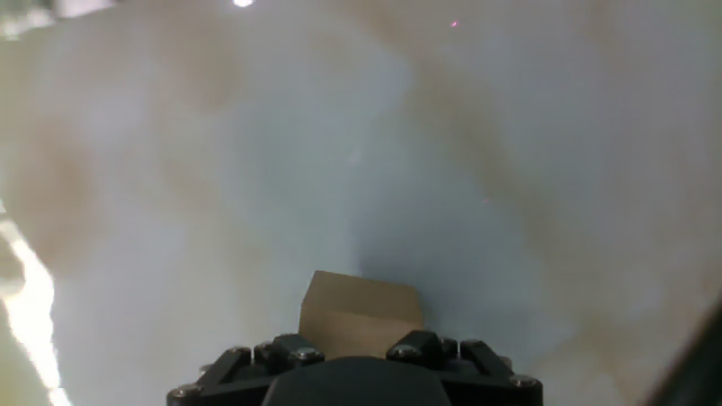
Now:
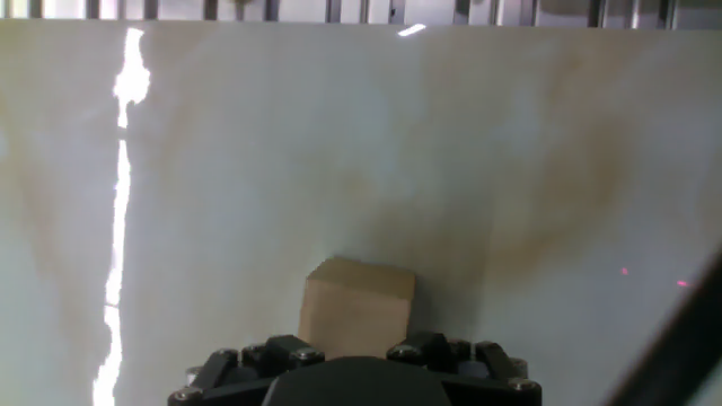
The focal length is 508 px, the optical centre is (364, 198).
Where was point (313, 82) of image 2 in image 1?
out of view
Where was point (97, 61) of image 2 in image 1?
out of view
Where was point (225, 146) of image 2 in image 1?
out of view
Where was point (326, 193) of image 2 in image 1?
out of view
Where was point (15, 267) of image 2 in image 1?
out of view
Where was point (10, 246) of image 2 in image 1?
out of view
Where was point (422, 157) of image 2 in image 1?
out of view
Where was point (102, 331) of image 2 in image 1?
out of view
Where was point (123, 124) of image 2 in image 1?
out of view
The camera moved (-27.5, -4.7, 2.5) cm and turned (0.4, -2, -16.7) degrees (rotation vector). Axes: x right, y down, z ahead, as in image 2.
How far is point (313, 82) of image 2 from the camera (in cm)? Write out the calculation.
Same point in image 1: out of view, so can't triangulate
Depth ~ 32.4 cm
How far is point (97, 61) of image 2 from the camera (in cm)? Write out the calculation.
Same point in image 1: out of view, so can't triangulate
Depth ~ 33.4 cm
